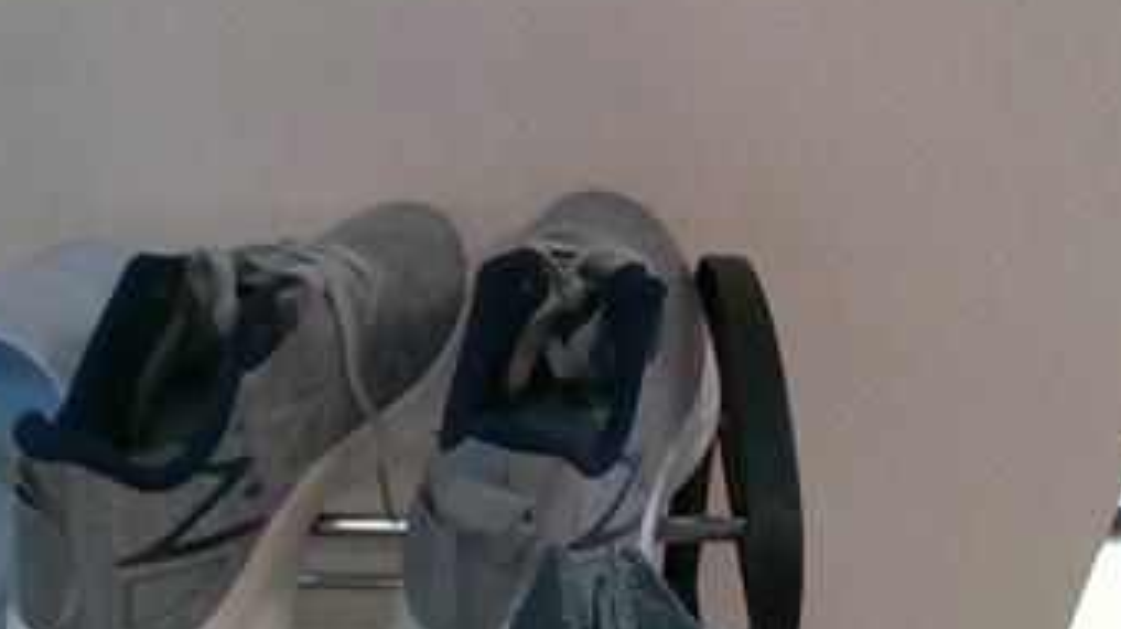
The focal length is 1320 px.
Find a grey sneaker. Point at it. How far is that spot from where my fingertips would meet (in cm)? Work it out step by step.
Where the fingertips would meet: pixel (586, 583), depth: about 10.0 cm
Grey sneaker: pixel (252, 379), depth: about 41.1 cm
Ahead = object depth - fingertip depth = 41.1 - 10.0 = 31.1 cm
Right of the fingertips: about -8.0 cm
Down from the fingertips: about 0.6 cm
Distance = sqrt(ahead^2 + right^2 + down^2) = sqrt(31.1^2 + (-8.0)^2 + 0.6^2) = 32.1 cm
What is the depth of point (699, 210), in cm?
59.8
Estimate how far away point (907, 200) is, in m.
0.594
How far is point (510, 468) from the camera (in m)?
0.344
